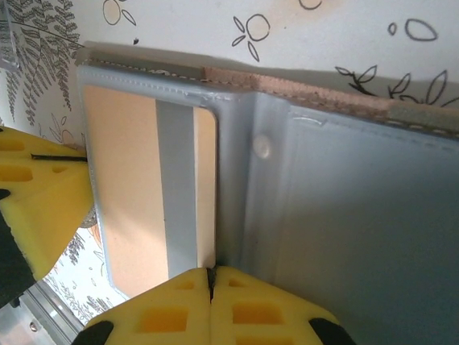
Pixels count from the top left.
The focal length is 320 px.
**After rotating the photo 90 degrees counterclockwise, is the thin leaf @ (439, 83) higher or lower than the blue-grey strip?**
Higher

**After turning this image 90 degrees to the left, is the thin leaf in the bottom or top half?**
Top

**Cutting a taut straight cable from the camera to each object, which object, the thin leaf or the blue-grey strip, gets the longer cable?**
The blue-grey strip

